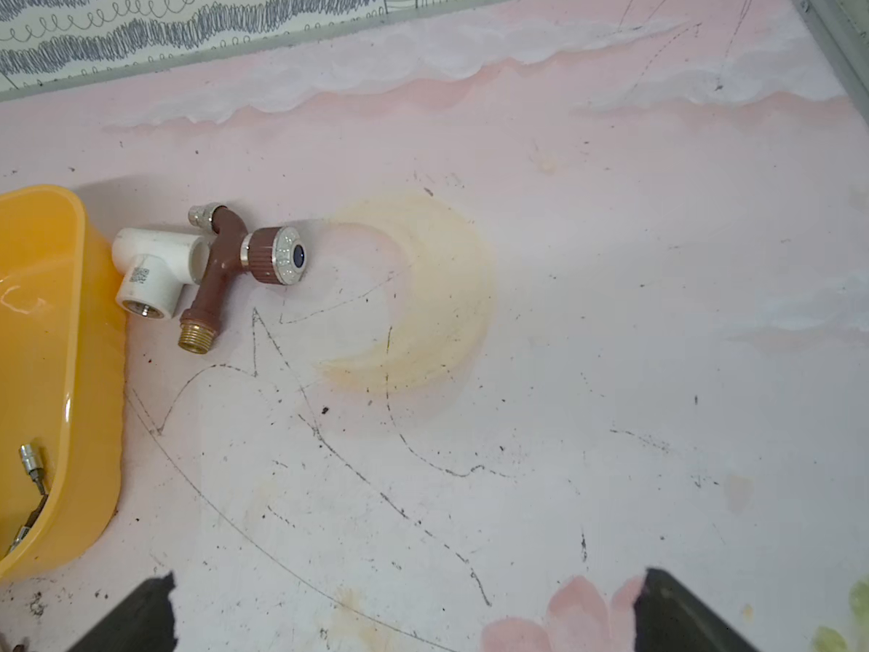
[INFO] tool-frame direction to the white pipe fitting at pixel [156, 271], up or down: down
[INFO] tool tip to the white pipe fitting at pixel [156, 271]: 31 cm
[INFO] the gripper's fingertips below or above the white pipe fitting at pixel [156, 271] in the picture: below
